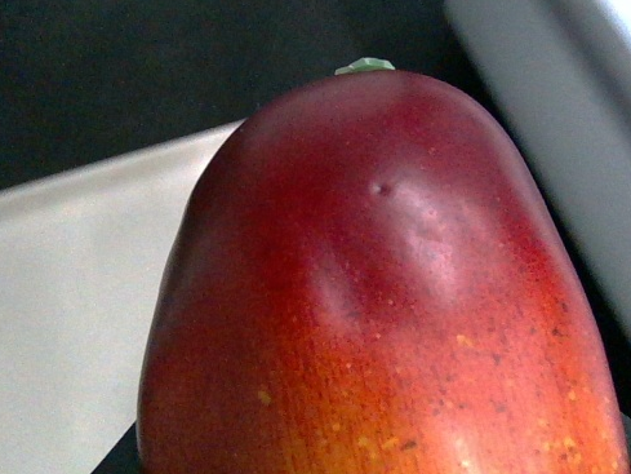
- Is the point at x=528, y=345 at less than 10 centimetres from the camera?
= Yes.
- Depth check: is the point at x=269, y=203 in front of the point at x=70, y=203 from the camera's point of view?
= Yes.
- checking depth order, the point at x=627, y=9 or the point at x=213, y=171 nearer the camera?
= point at x=213, y=171
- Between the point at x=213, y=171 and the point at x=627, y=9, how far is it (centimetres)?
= 14.3
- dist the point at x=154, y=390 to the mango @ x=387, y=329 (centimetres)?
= 3.3
